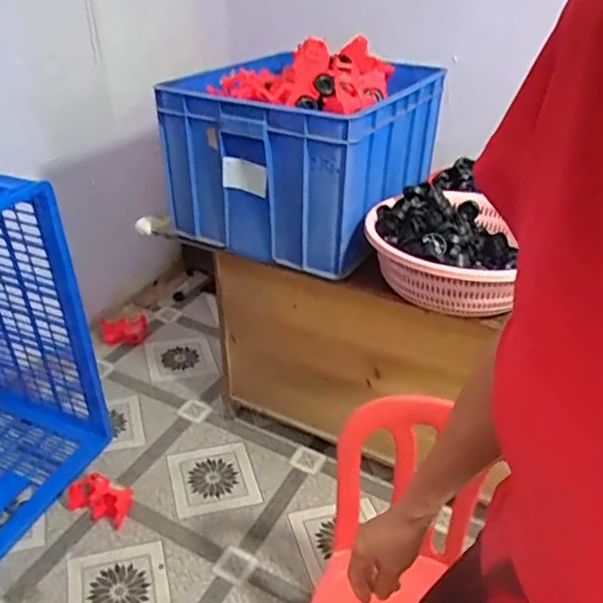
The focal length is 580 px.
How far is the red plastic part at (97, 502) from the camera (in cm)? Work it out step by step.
Opposite edges: (70, 484), (130, 510)
Real size ~ 16.8 cm
Size in pixels = sqrt((130 - 70)**2 + (510 - 484)**2) = 65 px
Depth = focal length * real size / size in pixels = 580 * 16.8 / 65 = 149.9 cm
